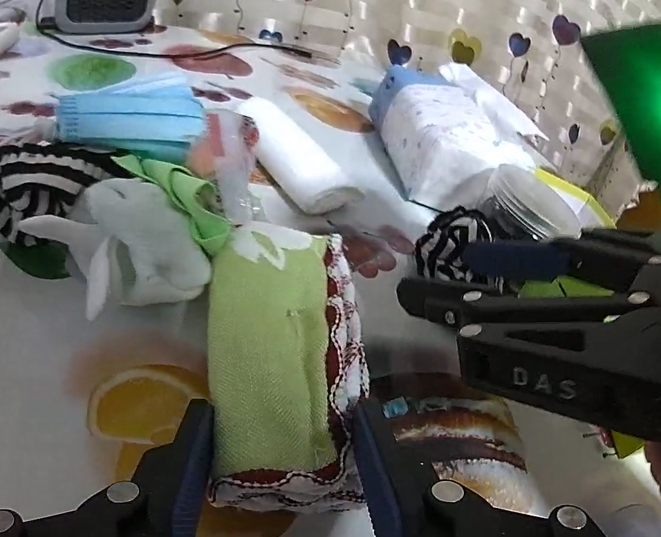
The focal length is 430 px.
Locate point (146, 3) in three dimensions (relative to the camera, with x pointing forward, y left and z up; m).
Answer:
(0.378, 0.193, 0.303)

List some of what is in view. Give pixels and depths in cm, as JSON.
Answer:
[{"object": "white sock", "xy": [143, 245], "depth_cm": 13.0}, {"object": "striped sock", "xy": [444, 245], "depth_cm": 23.0}]

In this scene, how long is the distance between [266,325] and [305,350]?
14mm

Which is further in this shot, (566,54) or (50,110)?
(566,54)

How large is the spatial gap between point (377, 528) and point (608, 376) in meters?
0.066

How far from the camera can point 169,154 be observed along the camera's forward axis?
6.66 inches

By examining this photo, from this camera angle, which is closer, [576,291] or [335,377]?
[335,377]

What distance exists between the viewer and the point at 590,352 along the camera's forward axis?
0.310 feet

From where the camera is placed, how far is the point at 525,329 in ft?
0.375

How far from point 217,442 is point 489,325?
8.6 centimetres

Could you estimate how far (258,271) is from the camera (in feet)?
0.433

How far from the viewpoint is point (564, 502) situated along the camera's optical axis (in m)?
0.162

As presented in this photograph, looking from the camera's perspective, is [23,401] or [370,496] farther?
[23,401]

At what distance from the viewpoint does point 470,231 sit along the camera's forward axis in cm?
23.0

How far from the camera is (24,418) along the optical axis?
0.109 m

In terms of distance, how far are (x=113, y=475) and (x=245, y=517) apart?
0.147 feet

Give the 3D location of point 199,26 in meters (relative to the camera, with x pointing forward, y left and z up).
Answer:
(0.541, 0.183, 0.366)

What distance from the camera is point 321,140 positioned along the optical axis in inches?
12.46
